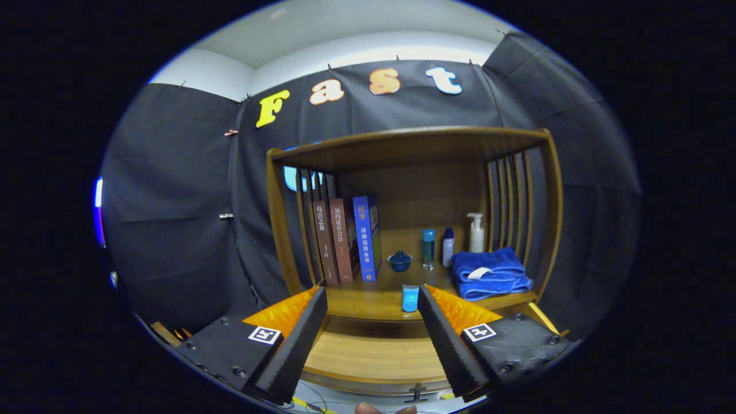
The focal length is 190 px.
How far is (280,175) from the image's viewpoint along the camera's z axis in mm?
352

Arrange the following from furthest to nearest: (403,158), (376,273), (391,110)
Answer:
1. (391,110)
2. (376,273)
3. (403,158)

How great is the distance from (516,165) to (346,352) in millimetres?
652

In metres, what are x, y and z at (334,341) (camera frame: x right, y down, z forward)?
(-0.090, 0.352, 0.350)

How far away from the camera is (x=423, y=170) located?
600 mm

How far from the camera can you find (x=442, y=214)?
59.8 centimetres

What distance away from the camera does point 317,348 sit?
32.0 centimetres

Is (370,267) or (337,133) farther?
(337,133)

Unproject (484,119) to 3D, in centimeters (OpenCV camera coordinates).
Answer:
(65.0, -62.9, 81.1)

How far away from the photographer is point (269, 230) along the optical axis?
1.072 metres

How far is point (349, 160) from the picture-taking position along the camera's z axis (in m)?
0.445

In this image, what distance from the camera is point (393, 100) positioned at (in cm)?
91.2

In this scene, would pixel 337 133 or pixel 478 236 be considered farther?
pixel 337 133

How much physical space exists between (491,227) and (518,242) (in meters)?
0.179

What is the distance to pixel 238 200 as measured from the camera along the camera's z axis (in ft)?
3.447

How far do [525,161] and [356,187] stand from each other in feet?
1.757

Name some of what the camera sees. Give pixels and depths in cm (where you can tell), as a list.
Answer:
- small blue tube (410, 299): 34.6 cm
- small blue lidded cup (399, 261): 52.8 cm
- folded blue towel (489, 273): 32.8 cm
- countertop (368, 302): 38.8 cm
- white pump bottle (475, 233): 49.4 cm
- drawer (374, 359)

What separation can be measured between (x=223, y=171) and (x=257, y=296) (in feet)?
3.503
